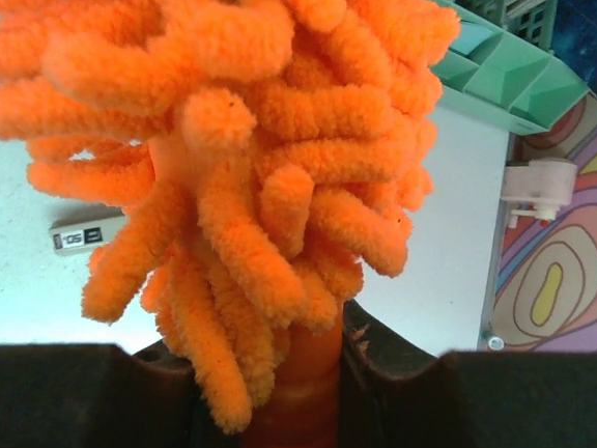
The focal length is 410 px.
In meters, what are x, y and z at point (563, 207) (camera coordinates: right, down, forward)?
(0.380, -0.023, 0.589)

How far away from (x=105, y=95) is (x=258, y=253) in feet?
0.111

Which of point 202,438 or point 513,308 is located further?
point 513,308

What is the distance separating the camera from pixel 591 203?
55.4cm

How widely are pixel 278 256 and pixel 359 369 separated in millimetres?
24

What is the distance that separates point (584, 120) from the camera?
58.4 centimetres

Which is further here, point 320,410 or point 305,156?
point 320,410

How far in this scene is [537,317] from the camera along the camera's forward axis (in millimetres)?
594

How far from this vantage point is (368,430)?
60mm

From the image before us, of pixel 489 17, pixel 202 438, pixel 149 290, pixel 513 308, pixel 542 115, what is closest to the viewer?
pixel 202 438

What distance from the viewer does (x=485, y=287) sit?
598mm

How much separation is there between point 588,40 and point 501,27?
107mm

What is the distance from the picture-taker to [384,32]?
0.259ft

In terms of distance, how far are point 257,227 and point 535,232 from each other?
0.661 m

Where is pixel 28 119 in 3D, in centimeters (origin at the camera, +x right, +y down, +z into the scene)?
(-4.4, -1.7, 6.7)

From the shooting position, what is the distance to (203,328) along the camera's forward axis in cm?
7.5

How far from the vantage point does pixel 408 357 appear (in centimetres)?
7.6

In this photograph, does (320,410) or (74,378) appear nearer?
(74,378)

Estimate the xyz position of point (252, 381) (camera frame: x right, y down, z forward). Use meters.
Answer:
(-0.008, 0.029, 0.074)

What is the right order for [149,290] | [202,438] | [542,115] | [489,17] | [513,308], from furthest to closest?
[513,308] → [542,115] → [489,17] → [149,290] → [202,438]

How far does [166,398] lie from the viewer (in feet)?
0.163

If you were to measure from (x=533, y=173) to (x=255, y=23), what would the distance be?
618 millimetres

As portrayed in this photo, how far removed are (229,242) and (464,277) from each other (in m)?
0.573
